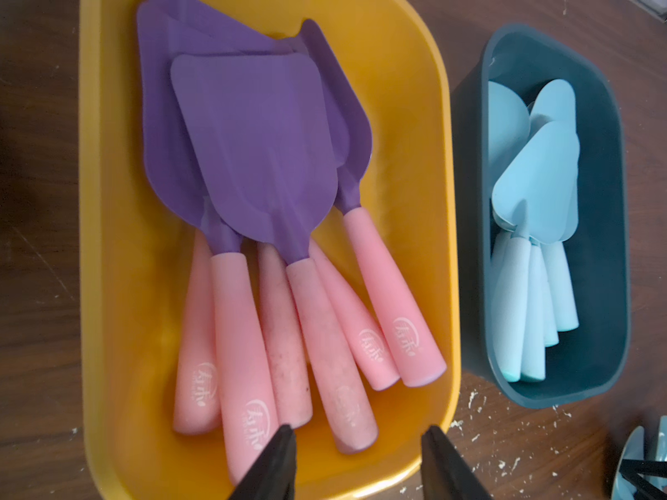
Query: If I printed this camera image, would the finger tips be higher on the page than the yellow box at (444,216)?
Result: No.
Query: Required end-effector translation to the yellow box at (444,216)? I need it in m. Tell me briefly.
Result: You'd move 0.053m to the right, 0.035m up and 0.097m forward.
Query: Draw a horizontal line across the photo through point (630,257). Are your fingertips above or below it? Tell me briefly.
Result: In the photo, the fingertips are below point (630,257).
